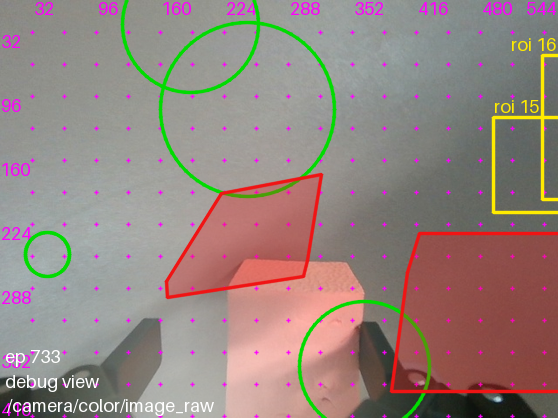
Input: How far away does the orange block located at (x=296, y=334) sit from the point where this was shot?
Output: Approx. 145 mm
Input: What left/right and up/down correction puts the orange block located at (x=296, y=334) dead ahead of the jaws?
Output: 17 mm right, then 11 mm up
